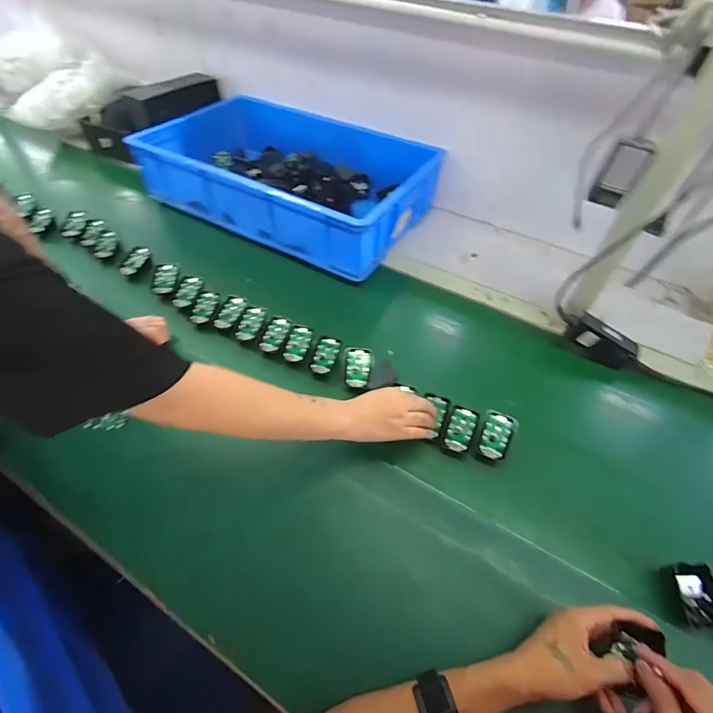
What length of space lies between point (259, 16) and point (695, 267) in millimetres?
1169

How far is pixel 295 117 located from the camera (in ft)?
3.483

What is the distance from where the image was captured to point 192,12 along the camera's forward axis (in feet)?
3.626

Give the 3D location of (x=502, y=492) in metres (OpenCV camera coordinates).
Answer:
(0.324, 0.302, 0.880)

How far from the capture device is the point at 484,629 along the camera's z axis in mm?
484

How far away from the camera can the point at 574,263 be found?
32.16 inches

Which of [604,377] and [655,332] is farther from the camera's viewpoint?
[655,332]

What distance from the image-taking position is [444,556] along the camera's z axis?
0.517 metres

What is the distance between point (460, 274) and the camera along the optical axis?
88.1cm

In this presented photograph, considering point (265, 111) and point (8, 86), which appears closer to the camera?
point (265, 111)

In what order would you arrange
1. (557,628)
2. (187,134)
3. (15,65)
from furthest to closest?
(15,65) > (187,134) > (557,628)

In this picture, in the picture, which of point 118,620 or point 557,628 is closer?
point 557,628

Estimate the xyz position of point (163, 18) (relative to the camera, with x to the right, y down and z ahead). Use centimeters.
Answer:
(-55.6, -97.2, 113.9)

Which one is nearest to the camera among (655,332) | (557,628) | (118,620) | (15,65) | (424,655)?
(557,628)

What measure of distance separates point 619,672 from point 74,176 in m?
1.769

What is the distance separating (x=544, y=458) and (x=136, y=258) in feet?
3.080

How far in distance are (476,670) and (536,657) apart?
62 mm

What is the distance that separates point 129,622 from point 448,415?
69.1 centimetres

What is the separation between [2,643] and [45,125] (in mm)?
1290

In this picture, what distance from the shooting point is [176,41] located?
1.164m

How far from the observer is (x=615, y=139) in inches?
21.56

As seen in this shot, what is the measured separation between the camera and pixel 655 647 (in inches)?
16.00

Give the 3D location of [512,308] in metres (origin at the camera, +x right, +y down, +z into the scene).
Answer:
(0.315, -0.096, 0.799)
